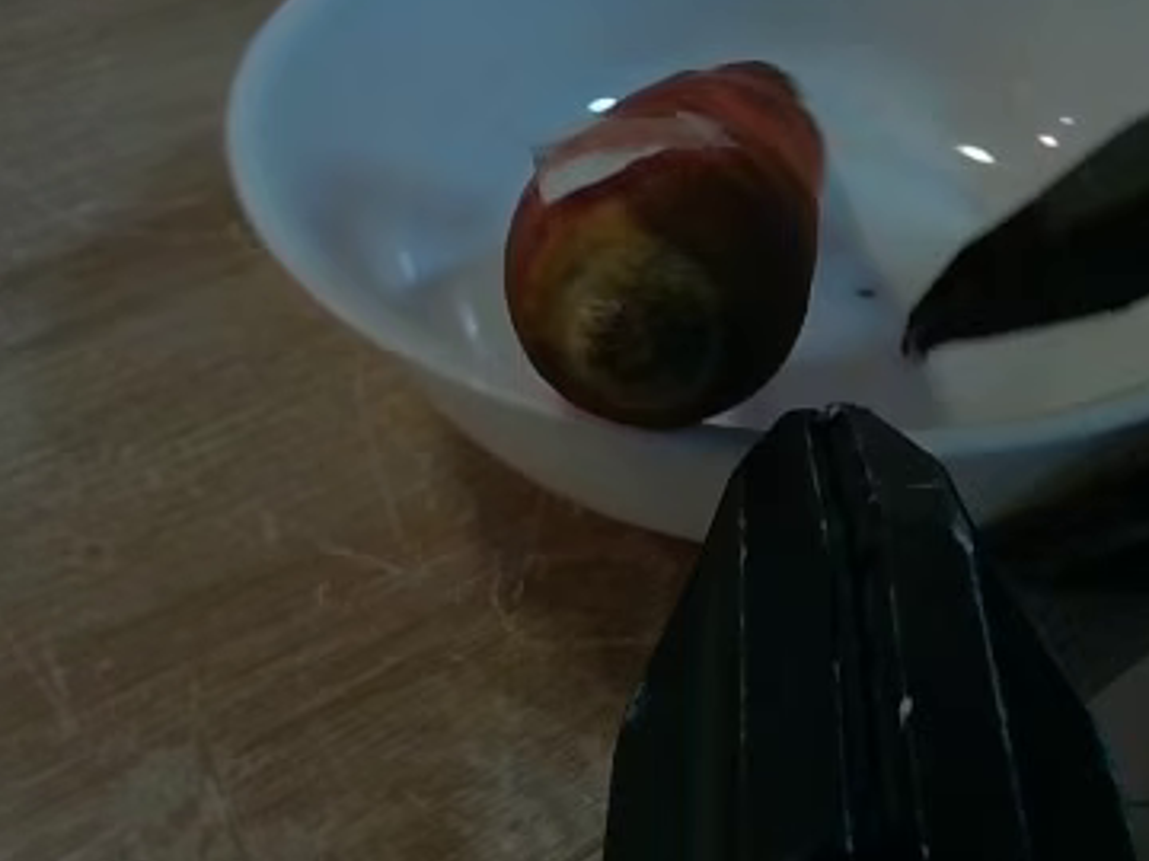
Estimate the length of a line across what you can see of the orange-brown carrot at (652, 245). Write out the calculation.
Physical span ~ 3.1 cm
Opposite edges: (505, 245), (818, 245)
Apparent span = 818 - 505 = 313 px
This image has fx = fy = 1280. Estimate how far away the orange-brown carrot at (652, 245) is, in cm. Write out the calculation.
Depth = focal length * physical span / apparent span = 1280 * 3.1 / 313 = 12.7 cm
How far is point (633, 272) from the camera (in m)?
0.116
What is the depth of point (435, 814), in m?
0.146
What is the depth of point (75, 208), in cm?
23.3
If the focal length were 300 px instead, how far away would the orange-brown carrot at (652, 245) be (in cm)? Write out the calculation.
Depth = focal length * physical span / apparent span = 300 * 3.1 / 313 = 3.0 cm
